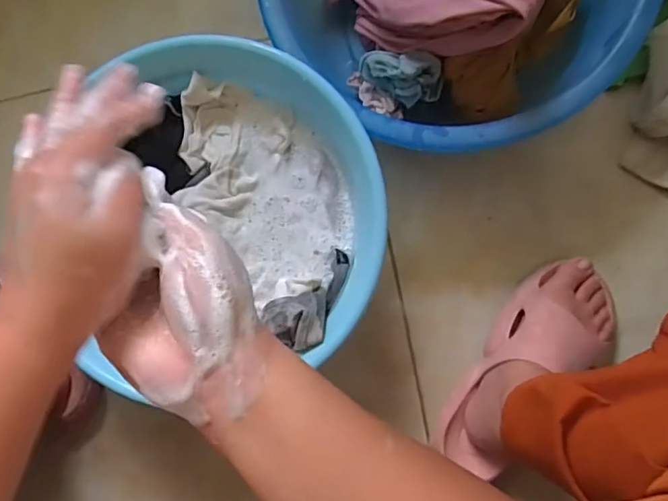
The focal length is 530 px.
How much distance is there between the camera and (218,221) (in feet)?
1.73

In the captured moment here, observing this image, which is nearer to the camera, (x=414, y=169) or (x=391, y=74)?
(x=391, y=74)

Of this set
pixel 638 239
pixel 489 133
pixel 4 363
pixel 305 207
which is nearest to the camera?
pixel 4 363

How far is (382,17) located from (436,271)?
0.27 metres

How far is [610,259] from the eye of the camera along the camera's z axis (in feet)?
1.98

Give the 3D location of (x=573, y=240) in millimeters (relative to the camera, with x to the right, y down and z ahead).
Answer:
(263, -12, 603)

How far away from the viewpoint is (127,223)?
0.800ft

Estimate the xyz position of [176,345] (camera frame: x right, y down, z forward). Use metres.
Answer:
(-0.075, 0.045, 0.245)

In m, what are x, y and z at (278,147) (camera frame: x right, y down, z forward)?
(-0.058, -0.106, 0.545)

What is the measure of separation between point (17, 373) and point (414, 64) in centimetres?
41.5

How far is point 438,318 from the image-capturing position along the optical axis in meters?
0.59

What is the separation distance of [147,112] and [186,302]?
0.11 m

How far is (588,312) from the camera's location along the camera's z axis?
0.55m

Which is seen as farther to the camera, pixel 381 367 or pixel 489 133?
pixel 381 367

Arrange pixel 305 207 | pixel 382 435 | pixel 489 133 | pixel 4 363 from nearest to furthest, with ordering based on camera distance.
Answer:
pixel 4 363
pixel 382 435
pixel 489 133
pixel 305 207

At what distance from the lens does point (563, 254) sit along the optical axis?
1.978 ft

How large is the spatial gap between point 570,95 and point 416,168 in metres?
0.17

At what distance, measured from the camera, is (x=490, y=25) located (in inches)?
17.90

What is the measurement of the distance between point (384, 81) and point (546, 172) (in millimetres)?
212

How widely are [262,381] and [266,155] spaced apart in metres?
0.35

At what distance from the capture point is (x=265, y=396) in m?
0.24

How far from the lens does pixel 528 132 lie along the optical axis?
48.3 centimetres
